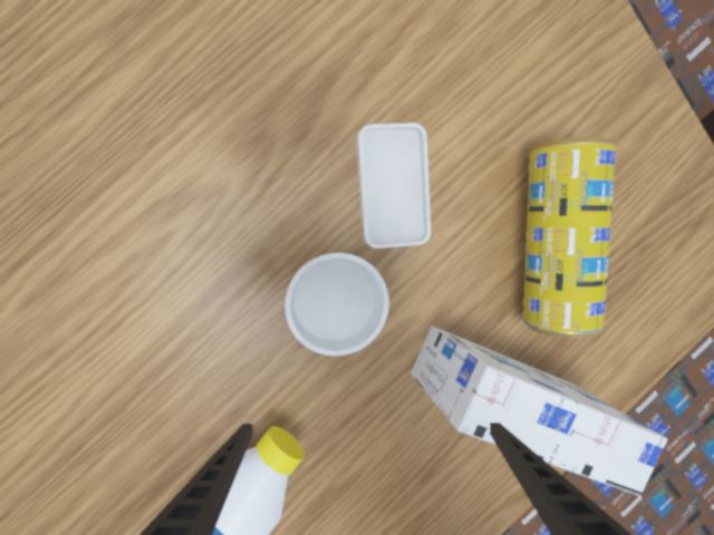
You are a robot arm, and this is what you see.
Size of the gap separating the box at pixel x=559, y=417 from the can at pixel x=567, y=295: 2.8 cm
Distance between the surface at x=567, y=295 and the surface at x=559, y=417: 8.1 cm
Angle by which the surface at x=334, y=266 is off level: 1°
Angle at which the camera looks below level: 78°
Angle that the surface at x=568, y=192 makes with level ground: 38°
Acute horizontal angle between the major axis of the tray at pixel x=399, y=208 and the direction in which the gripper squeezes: 86°
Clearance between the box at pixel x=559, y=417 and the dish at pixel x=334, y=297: 4.2 cm
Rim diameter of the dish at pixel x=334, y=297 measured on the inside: 6.4 cm
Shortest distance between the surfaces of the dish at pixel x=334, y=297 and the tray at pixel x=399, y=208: 1.2 cm
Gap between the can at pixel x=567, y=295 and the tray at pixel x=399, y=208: 7.1 cm
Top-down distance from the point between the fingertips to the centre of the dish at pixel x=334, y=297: 1.6 cm
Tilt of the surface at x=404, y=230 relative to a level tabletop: 0°
